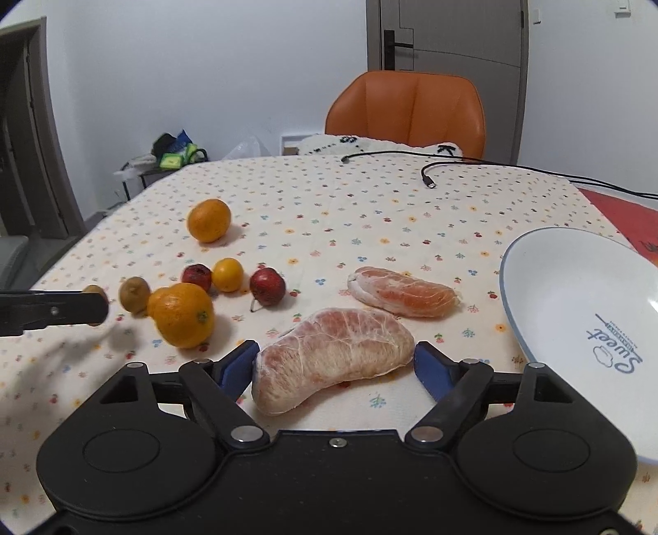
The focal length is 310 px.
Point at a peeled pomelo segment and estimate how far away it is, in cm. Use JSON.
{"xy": [405, 296], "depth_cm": 18.3}
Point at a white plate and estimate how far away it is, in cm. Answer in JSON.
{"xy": [579, 296], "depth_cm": 18.5}
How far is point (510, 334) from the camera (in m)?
0.174
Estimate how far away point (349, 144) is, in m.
0.797
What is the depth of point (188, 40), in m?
1.299
